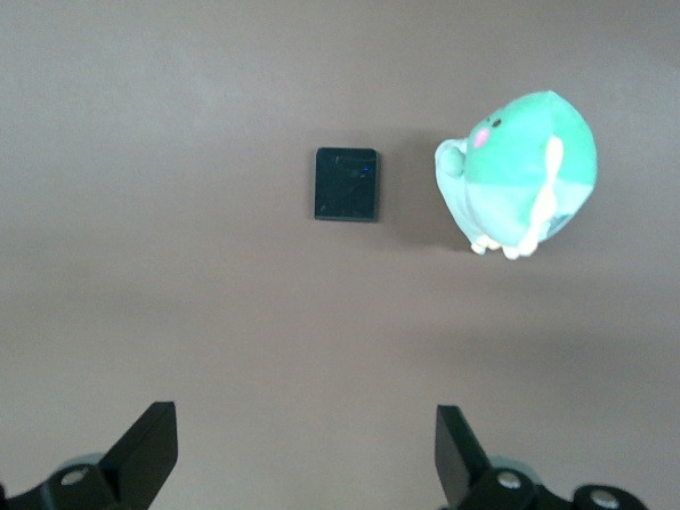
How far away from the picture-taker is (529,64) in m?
0.483

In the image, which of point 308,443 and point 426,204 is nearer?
point 426,204

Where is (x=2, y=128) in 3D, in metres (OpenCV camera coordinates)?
(-0.416, -0.156, 0.539)

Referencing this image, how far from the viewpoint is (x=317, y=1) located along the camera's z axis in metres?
0.486

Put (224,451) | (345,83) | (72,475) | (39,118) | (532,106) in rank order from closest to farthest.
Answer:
(72,475), (532,106), (345,83), (39,118), (224,451)

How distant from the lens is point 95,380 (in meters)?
0.599

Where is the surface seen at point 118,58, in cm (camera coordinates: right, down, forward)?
(-26.1, -23.0, 51.4)

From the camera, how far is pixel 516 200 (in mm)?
349

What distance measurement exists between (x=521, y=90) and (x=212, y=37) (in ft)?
1.163

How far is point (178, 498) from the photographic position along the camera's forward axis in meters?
0.626

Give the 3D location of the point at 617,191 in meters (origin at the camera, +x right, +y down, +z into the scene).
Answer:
(0.318, -0.073, 0.502)

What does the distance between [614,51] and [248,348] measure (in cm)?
54.8

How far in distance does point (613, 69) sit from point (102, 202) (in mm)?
615

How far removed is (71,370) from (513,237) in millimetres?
588

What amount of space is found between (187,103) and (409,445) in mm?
513

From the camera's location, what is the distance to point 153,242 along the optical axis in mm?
554

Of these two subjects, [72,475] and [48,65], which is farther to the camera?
[48,65]

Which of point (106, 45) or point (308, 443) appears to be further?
point (308, 443)

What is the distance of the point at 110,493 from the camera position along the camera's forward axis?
0.357 feet

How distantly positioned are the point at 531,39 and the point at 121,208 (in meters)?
0.517

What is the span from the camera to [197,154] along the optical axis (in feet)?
1.735

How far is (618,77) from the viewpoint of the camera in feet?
1.570

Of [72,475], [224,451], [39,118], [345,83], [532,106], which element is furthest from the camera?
[224,451]
